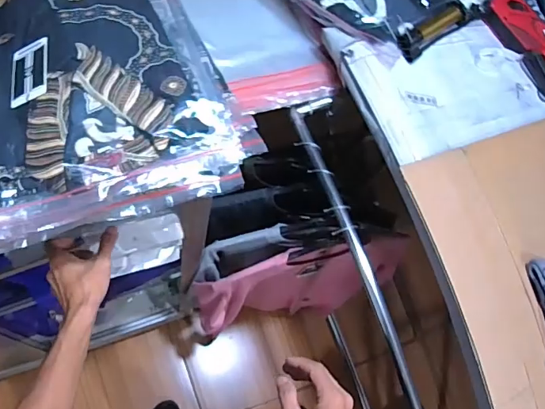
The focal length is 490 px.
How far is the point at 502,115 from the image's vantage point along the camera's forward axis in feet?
2.533

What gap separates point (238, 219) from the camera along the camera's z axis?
3.123 feet

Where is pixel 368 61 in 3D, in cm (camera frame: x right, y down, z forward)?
(15.8, -22.4, 74.1)

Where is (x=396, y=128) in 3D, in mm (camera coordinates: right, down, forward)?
(191, -115, 716)

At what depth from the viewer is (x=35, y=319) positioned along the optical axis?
3.131 ft

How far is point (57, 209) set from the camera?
45.5 centimetres

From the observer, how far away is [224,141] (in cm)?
51.8

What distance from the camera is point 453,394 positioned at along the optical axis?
1.560m

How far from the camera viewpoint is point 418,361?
1.578 meters

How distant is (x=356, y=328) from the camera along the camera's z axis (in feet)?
5.057

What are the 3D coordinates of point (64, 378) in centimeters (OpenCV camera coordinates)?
(-21.9, 18.8, 46.6)

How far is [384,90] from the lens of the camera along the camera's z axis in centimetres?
73.4
